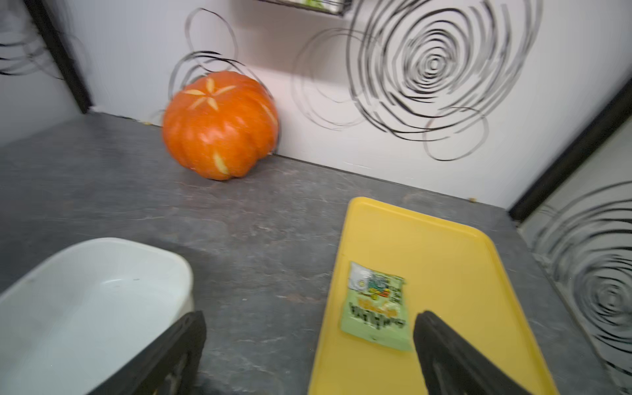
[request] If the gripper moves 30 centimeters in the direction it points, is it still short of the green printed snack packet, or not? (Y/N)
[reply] N
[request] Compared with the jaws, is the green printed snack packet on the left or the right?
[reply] right
